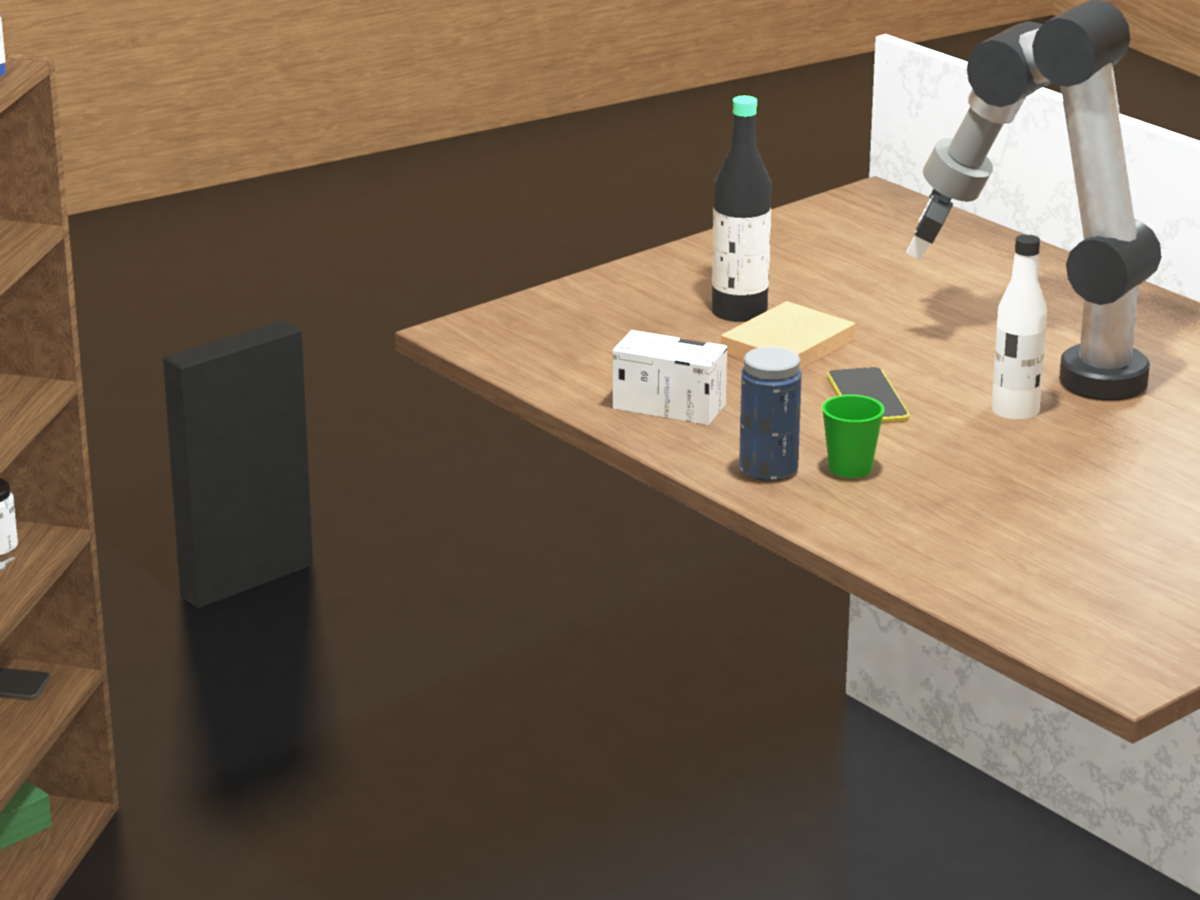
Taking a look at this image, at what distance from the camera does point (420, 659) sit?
488.3cm

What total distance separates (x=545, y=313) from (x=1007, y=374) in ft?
2.19

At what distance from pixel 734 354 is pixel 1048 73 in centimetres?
55.7

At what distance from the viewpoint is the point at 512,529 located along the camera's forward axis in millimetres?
5302

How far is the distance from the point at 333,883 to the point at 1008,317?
141.8 centimetres

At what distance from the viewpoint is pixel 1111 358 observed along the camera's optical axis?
365.6 cm

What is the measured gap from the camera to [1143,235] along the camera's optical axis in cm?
361.8

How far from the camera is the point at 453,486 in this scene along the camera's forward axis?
5457mm

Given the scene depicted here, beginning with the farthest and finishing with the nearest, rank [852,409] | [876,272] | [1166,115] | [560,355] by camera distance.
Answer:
[1166,115] > [876,272] > [560,355] > [852,409]

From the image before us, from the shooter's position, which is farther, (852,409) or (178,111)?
(178,111)

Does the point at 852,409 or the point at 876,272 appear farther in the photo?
the point at 876,272

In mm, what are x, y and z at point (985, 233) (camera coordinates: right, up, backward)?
(556, 312, -4162)

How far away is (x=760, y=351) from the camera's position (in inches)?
135.17

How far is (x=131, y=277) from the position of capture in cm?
635.6

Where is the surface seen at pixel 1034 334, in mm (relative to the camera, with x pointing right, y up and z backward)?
(536, 143, -3563)

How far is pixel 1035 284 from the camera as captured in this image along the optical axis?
11.646ft

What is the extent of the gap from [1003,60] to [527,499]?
201.8 centimetres
